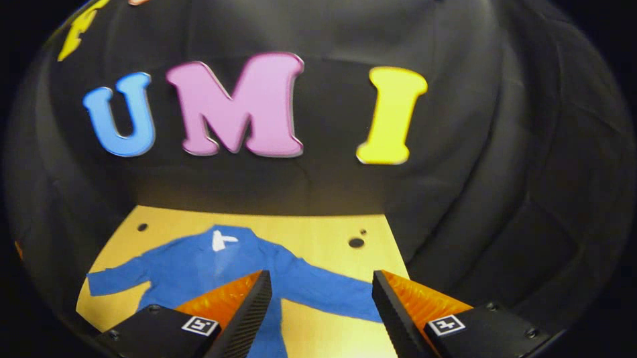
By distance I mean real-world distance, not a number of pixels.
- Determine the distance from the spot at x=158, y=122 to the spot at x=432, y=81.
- 805 mm
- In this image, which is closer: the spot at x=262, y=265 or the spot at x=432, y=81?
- the spot at x=432, y=81
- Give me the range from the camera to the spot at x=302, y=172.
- 646 mm
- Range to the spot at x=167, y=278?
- 468 mm
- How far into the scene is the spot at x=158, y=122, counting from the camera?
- 493 mm
